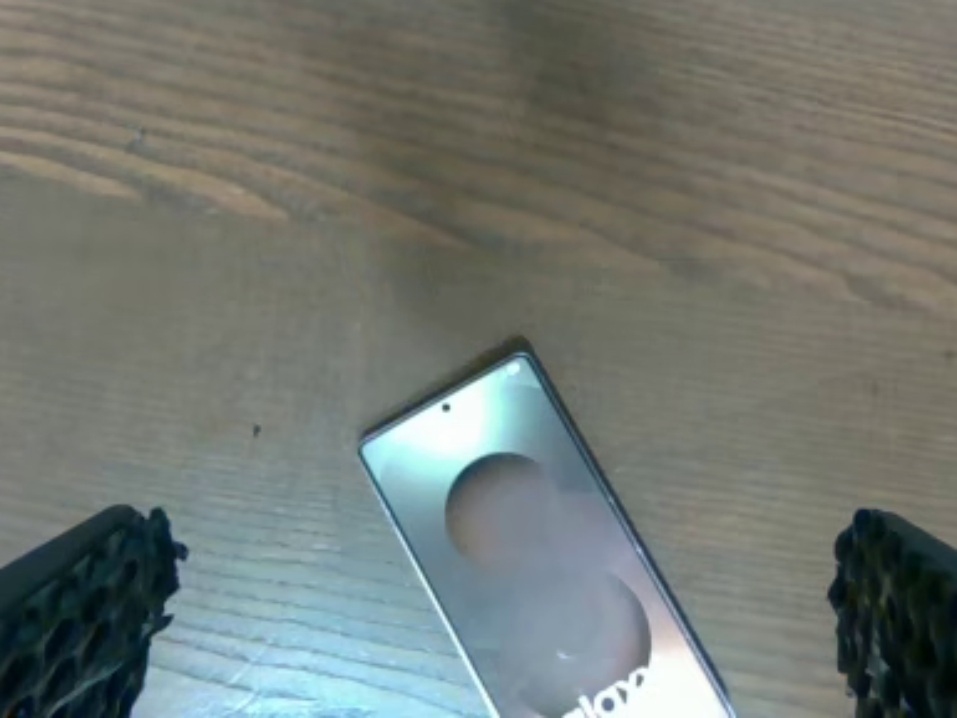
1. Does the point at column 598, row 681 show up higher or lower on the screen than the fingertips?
Lower.
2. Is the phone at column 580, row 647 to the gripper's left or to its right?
Right.
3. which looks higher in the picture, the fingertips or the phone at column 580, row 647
The fingertips.
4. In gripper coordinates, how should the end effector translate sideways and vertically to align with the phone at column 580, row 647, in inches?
1.1 in to the right, 7.6 in down.
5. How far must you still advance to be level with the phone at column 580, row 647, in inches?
Approx. 5.7 in.
